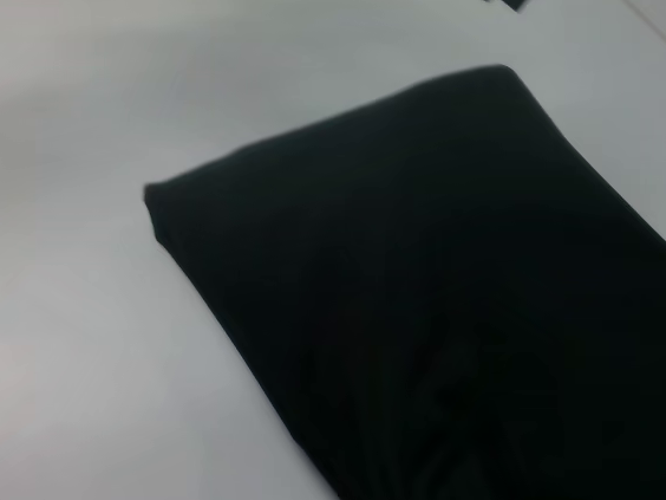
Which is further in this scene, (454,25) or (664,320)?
(454,25)

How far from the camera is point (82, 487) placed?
0.832ft

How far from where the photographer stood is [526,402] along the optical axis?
1.000 ft

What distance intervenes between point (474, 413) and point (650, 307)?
0.379 feet

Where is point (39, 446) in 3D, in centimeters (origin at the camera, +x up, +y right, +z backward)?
(-7.0, -10.5, -26.0)

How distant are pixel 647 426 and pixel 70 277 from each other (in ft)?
0.84

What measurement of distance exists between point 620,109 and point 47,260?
0.34m

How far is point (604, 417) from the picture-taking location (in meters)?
0.31

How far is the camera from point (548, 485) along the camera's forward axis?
0.933 feet

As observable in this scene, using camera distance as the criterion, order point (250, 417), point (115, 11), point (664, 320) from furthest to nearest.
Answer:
point (115, 11)
point (664, 320)
point (250, 417)

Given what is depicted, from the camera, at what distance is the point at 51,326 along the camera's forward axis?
0.956 feet

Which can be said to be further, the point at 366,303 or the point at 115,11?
the point at 115,11

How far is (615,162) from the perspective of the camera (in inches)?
16.18

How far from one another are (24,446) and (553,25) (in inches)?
16.40

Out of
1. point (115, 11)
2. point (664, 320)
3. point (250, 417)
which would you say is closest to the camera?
point (250, 417)

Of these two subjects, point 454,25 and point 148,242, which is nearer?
point 148,242

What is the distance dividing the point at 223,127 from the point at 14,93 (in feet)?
0.35

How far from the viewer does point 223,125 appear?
38.0 centimetres

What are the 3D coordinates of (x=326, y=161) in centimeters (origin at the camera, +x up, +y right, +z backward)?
(4.6, -0.3, -37.2)

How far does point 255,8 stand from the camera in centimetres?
45.3

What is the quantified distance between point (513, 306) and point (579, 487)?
8.5 cm

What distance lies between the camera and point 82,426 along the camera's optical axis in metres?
0.27

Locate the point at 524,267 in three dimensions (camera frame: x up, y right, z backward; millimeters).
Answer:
(-9, 94, -351)
